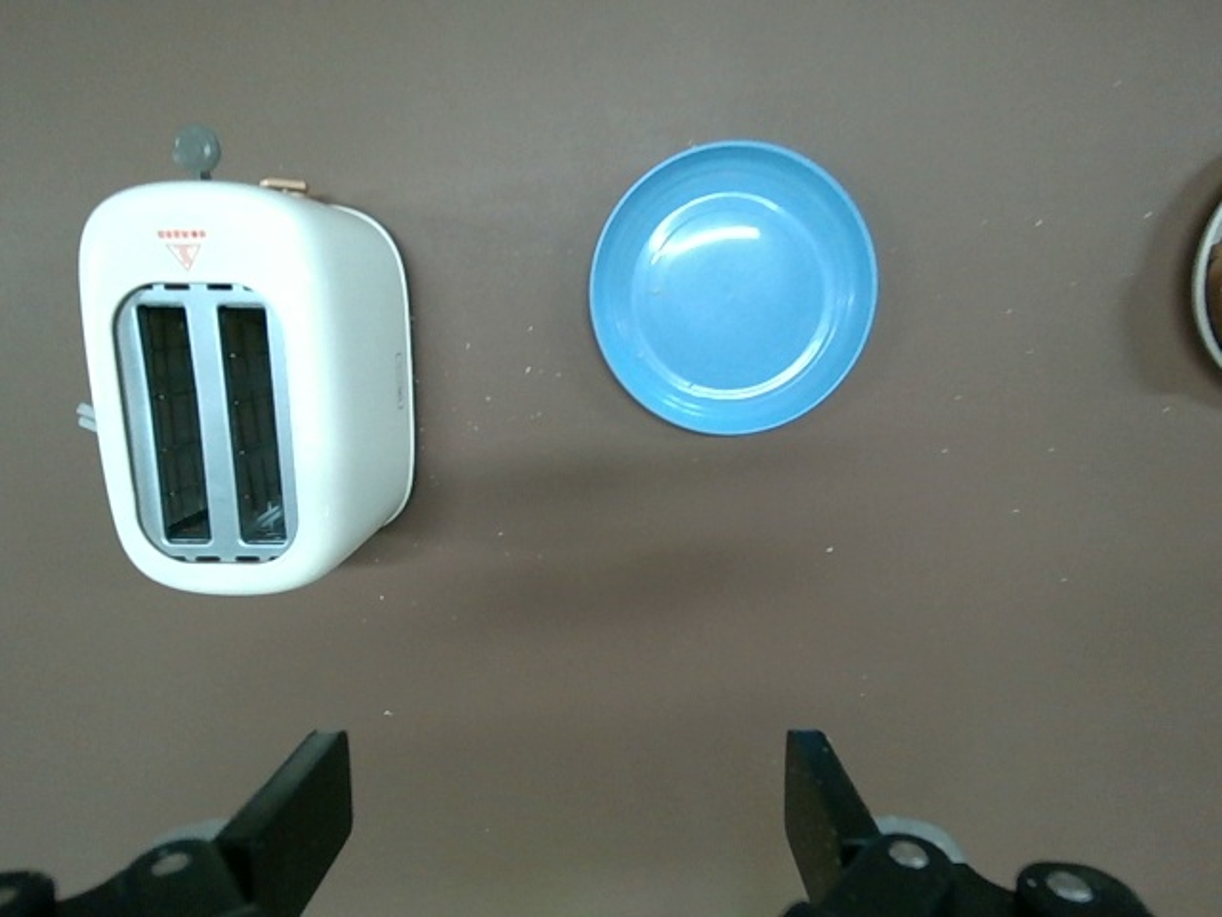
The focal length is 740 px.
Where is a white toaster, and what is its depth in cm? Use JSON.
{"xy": [243, 306], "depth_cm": 38.4}
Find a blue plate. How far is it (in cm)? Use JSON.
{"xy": [736, 272], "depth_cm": 52.6}
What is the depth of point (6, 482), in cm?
56.1
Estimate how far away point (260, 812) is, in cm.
11.7
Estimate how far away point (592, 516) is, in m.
0.572
